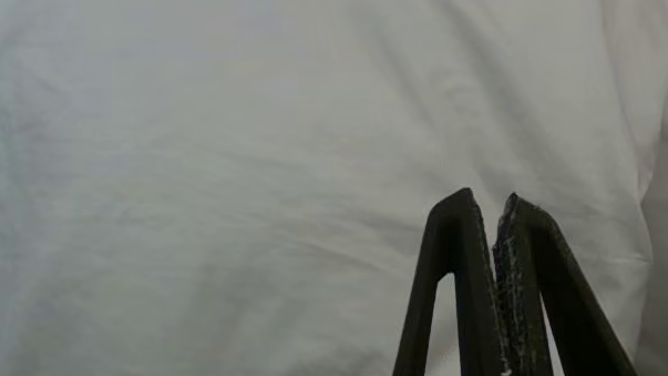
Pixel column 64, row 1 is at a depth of 452 mm.
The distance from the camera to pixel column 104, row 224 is 400 mm.
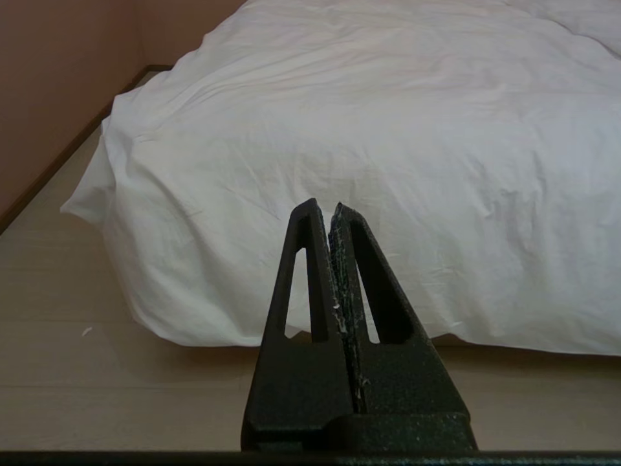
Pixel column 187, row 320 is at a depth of 722 mm.
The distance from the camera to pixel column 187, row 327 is 726 mm.
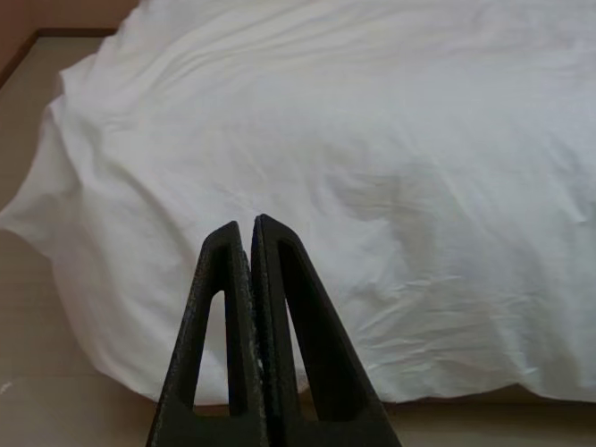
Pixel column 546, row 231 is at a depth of 782 mm.
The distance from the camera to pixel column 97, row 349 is 722 mm.
